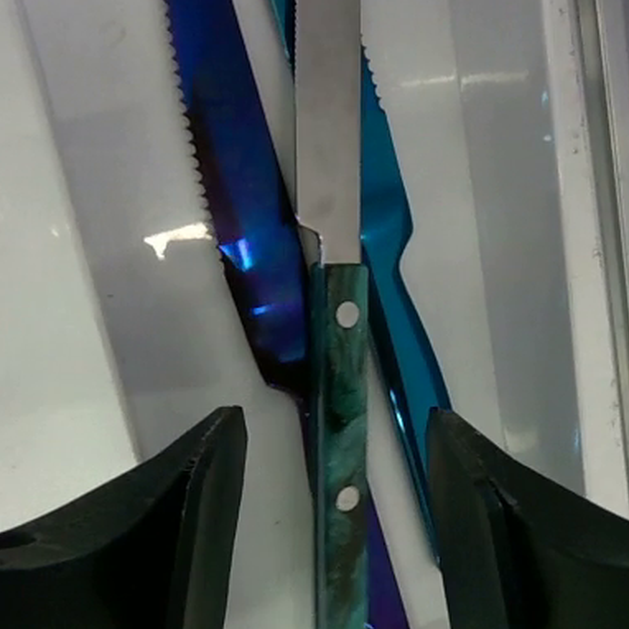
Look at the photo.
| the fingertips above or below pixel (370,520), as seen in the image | above |
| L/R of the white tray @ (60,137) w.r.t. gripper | left |
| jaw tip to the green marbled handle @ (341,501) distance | 1 inch |
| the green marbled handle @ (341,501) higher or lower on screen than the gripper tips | lower |
